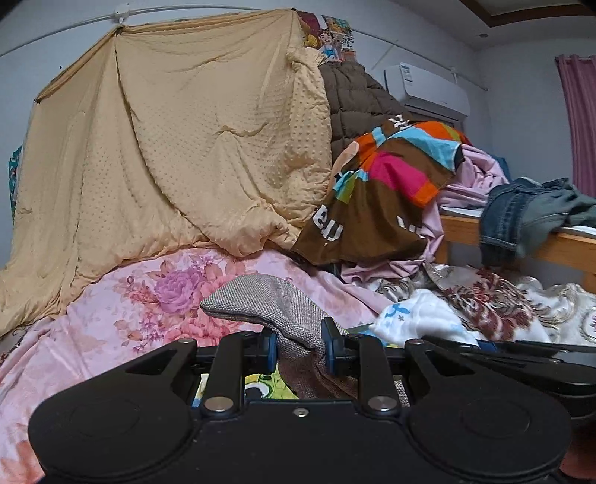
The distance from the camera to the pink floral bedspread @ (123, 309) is 52.3 centimetres.
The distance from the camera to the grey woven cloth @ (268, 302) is 14.0 centimetres.
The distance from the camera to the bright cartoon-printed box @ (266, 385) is 39.1 centimetres.
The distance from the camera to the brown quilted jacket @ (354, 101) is 77.9 centimetres.
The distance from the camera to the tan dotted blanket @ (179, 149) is 83.8 centimetres.
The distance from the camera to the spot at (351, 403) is 6.2 centimetres.
